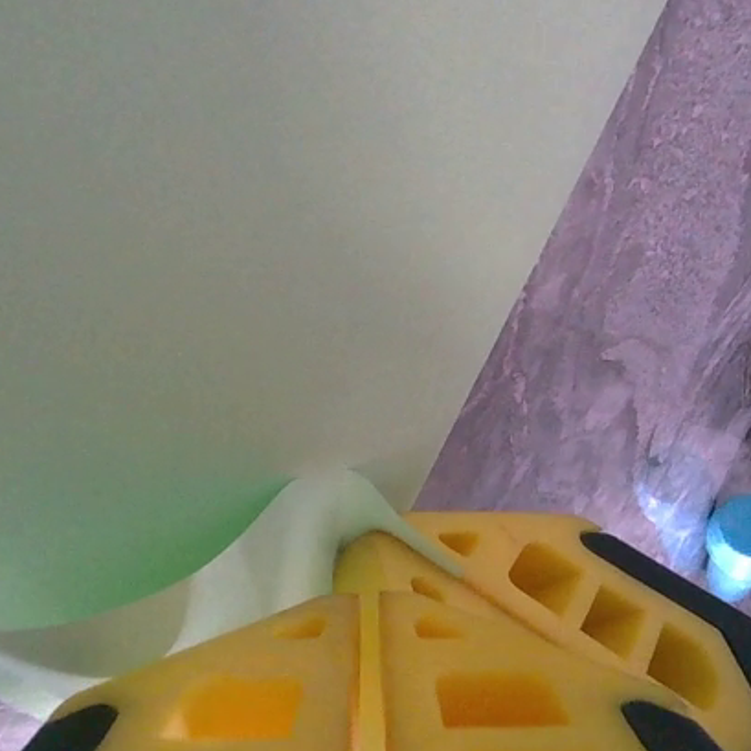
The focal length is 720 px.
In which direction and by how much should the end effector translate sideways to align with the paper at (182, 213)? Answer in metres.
Left 0.018 m
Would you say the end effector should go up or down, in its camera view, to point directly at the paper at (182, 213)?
Up
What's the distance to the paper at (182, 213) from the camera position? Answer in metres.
About 0.069 m
